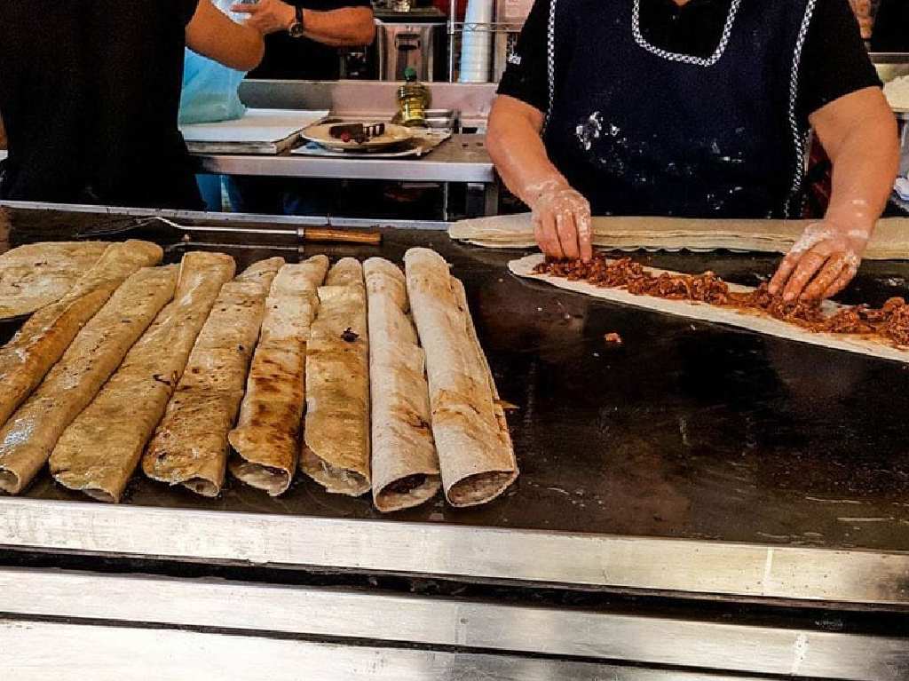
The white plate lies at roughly 2.46m from the camera.
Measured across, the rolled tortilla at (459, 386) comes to 0.07m.
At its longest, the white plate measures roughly 0.22m.
